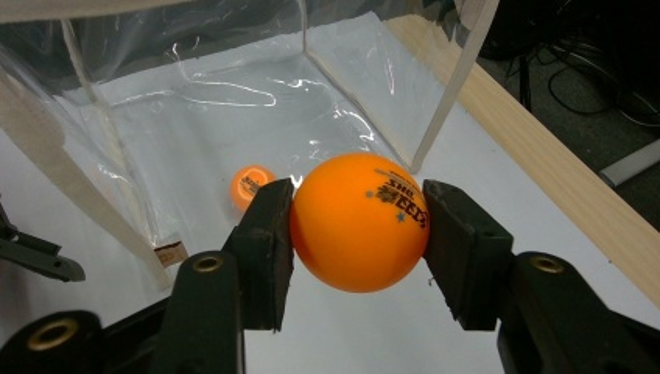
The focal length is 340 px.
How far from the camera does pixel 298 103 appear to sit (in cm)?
36.5

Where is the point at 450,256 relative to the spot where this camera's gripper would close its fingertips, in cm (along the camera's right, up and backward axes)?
(1.9, -0.9, 3.5)

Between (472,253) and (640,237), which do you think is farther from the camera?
(640,237)

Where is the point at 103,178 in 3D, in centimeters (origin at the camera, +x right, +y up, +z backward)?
(-20.2, 0.7, -30.0)

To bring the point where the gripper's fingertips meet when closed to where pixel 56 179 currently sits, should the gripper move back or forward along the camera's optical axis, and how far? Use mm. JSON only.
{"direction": "forward", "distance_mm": 20}

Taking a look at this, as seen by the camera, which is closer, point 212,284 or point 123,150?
point 212,284

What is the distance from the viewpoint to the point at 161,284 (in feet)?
0.81

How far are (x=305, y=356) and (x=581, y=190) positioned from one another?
340 mm

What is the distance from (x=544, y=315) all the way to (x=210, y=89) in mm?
368

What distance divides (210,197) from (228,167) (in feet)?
0.11

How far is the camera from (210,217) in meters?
0.29

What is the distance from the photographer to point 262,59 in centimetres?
39.2

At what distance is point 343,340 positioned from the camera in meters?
0.25

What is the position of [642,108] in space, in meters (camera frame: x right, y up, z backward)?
(1.269, 0.317, -1.365)

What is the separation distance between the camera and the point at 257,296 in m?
0.07

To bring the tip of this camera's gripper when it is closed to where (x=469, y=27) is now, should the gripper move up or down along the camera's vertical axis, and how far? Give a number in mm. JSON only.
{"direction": "up", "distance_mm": 107}

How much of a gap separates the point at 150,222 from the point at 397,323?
0.22 metres

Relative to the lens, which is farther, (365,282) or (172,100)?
(172,100)

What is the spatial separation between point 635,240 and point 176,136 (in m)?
0.47

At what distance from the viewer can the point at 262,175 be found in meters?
0.27

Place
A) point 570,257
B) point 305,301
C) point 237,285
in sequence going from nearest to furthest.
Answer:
point 237,285, point 305,301, point 570,257

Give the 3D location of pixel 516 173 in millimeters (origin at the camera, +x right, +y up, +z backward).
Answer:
(192, 13, -347)

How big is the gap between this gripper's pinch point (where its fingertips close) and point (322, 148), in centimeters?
23.1

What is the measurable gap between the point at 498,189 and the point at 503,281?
0.968ft

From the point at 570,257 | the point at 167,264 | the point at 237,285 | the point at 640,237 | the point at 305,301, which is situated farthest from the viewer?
the point at 640,237

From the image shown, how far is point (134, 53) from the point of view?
31.4cm

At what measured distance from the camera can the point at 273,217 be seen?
7.7cm
